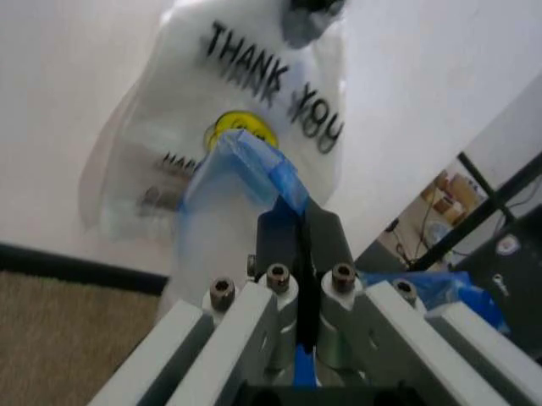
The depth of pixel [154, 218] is 417 millimetres.
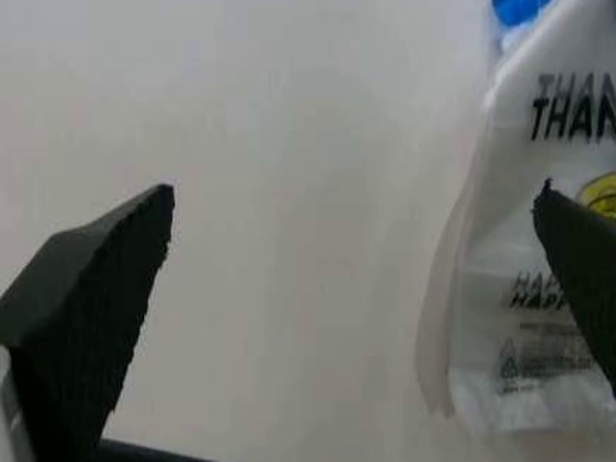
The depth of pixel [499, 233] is 429 millimetres.
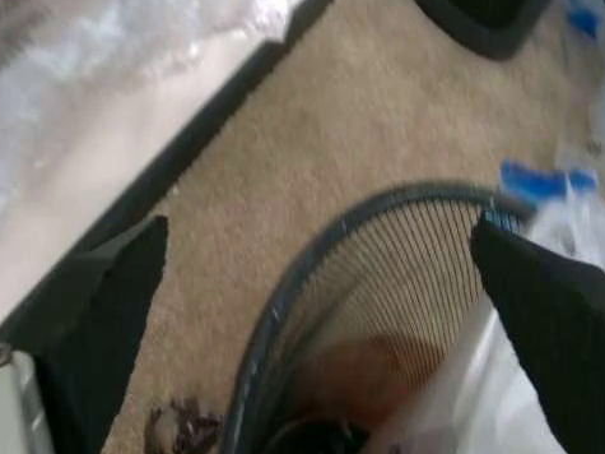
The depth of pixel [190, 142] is 453 millimetres.
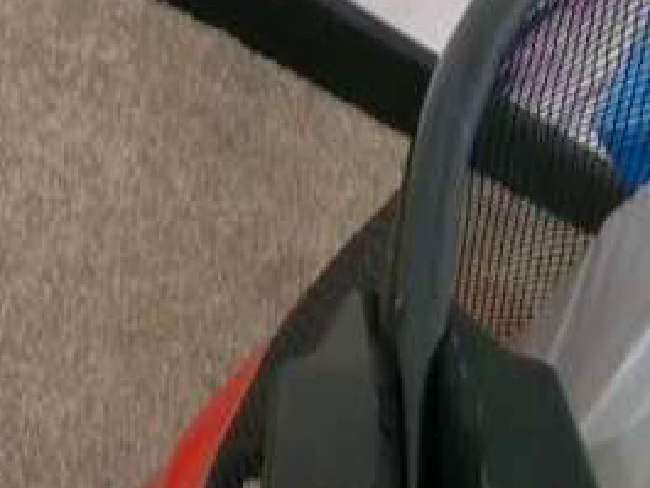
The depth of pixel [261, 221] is 435 millimetres.
